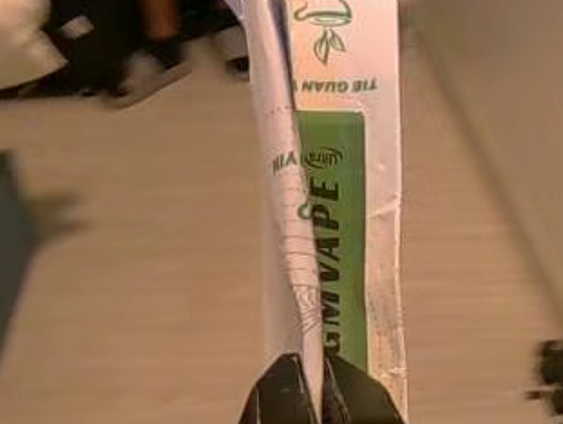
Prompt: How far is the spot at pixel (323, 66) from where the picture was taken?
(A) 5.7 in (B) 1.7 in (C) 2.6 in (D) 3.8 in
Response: A

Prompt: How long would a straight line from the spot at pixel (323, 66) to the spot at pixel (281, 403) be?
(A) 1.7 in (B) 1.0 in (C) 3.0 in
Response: C

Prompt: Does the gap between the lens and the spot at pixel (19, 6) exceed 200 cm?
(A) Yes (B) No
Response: B

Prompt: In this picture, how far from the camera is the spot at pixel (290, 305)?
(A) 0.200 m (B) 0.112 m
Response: B

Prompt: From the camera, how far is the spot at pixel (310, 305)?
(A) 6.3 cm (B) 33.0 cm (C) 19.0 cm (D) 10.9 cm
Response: D

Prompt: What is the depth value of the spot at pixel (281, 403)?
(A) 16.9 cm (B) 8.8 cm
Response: B

